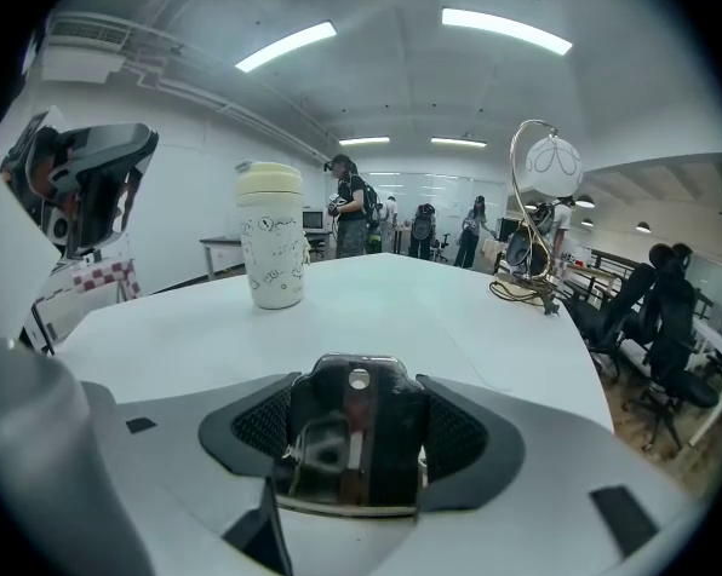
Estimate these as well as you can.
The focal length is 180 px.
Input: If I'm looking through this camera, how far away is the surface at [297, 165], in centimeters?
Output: Around 387.0 cm.
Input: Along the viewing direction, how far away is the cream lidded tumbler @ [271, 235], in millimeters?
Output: It's roughly 204 mm from the lens.
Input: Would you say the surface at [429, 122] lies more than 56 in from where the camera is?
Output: Yep.
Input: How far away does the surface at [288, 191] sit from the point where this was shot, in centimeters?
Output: Around 19.6 cm.
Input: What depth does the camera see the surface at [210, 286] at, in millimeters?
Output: Close to 310 mm.
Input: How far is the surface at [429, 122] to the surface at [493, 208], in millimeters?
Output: Close to 2772 mm.
